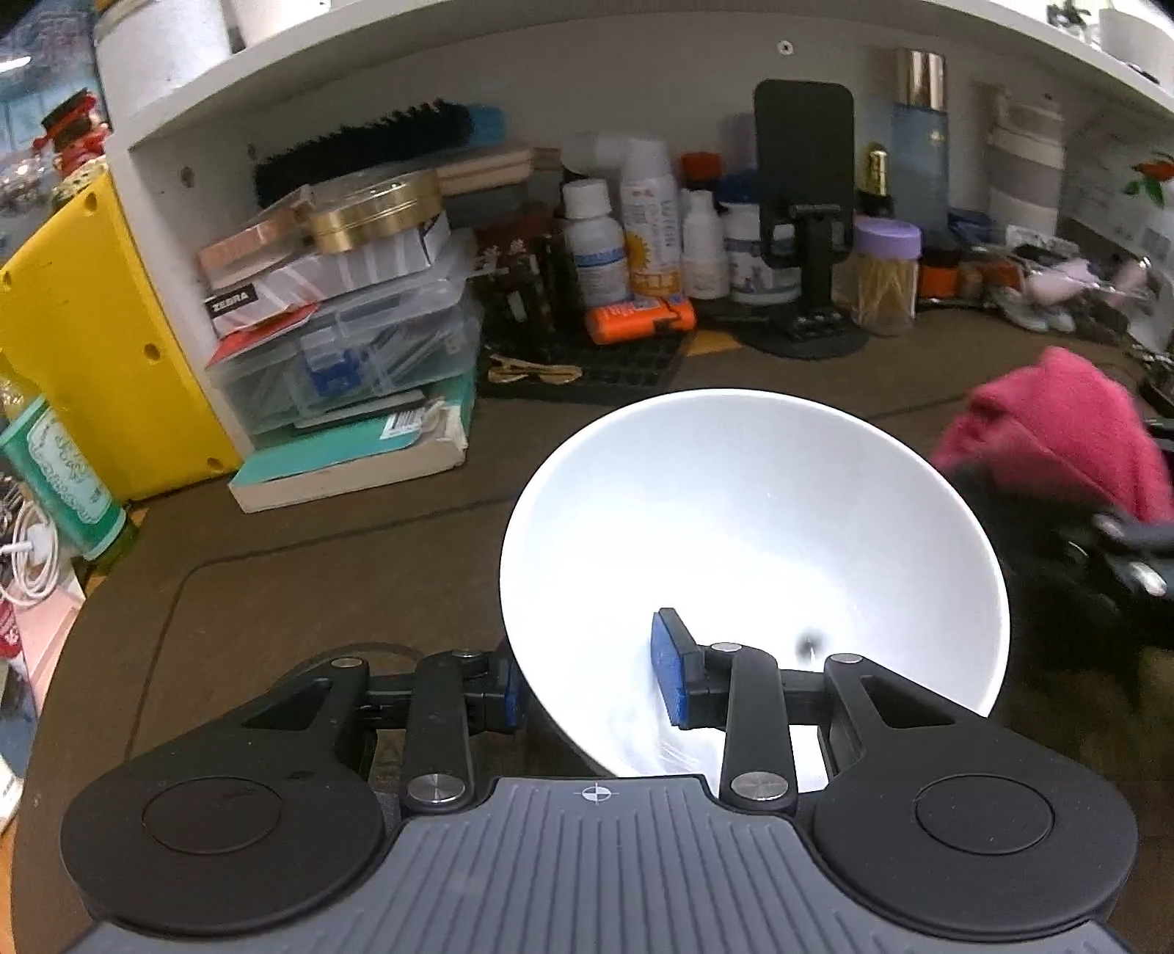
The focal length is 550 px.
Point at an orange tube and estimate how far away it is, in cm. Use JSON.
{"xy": [638, 319], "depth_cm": 32.2}
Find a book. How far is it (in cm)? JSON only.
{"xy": [351, 459], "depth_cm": 26.8}
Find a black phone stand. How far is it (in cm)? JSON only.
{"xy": [806, 221], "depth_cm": 27.8}
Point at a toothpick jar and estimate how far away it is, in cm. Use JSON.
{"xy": [883, 276], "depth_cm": 29.9}
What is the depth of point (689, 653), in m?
0.112
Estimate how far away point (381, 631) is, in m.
0.205
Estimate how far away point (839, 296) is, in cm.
33.7
